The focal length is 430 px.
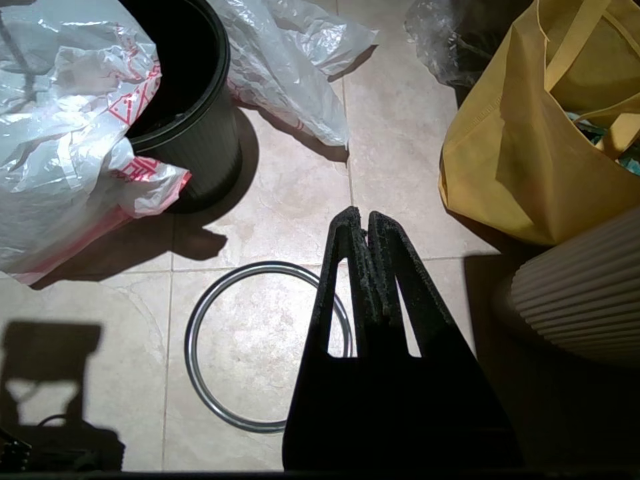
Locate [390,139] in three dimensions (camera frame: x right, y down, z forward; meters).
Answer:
(0.128, -0.183, 0.786)

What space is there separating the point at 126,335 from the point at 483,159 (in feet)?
2.011

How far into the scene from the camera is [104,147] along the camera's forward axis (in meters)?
0.421

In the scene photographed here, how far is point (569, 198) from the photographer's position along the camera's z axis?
0.521 m

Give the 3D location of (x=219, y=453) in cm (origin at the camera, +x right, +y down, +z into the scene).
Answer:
(-14.6, 30.8, 62.1)

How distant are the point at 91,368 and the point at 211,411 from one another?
19.9 cm

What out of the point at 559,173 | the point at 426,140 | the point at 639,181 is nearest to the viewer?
the point at 639,181

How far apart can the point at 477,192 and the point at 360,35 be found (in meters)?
0.360

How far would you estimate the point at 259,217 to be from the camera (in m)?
0.735

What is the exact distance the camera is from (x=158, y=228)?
0.729 m

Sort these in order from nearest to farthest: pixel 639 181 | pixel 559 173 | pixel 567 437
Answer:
1. pixel 639 181
2. pixel 559 173
3. pixel 567 437

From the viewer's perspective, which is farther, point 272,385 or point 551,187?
point 272,385

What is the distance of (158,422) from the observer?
636mm

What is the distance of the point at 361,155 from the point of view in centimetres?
77.5

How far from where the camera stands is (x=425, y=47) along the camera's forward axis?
0.827 meters

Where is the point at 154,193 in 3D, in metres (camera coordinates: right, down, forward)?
(-0.180, -0.051, 0.472)

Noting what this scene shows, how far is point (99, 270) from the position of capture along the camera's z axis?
0.708 meters

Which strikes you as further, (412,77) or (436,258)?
(412,77)

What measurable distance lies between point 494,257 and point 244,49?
0.522 meters

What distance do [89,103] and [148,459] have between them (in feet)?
1.608

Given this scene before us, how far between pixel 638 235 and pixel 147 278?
660 mm

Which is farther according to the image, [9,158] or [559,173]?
[559,173]

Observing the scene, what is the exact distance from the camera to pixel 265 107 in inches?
28.86
